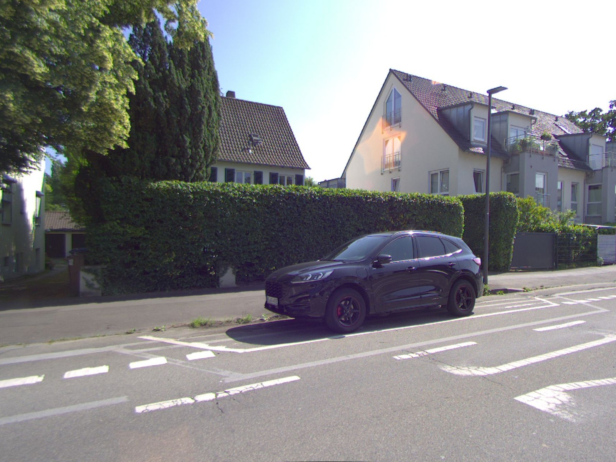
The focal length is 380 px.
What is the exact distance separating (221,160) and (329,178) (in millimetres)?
29643

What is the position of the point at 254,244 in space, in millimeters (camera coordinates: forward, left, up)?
(10614, 1472, -360)

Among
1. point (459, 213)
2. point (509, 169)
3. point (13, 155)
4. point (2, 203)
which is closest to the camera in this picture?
point (13, 155)

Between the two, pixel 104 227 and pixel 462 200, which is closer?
pixel 104 227

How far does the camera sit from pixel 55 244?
3850cm

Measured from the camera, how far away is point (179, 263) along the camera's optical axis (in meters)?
9.88

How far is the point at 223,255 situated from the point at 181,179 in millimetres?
2115

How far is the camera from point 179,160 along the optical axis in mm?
9764

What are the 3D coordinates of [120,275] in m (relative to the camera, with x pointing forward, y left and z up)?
(9.40, 4.49, -1.02)

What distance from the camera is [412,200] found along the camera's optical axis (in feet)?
42.2

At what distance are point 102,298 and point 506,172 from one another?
23.0 metres

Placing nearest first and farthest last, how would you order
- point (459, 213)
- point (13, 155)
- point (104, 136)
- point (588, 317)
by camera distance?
point (588, 317) < point (104, 136) < point (13, 155) < point (459, 213)

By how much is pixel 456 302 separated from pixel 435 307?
556mm

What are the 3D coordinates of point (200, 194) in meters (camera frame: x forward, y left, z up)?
(9.77, 2.71, 0.88)

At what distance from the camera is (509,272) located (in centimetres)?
1417

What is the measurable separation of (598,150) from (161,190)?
3271cm

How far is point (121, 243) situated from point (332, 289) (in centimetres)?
575

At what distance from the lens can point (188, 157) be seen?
32.4ft

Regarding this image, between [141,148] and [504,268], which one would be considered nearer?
[141,148]

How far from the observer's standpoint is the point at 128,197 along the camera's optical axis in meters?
8.97

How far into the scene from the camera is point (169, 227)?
9547 mm

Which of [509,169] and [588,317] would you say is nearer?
[588,317]

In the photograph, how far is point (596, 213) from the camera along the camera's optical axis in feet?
86.4
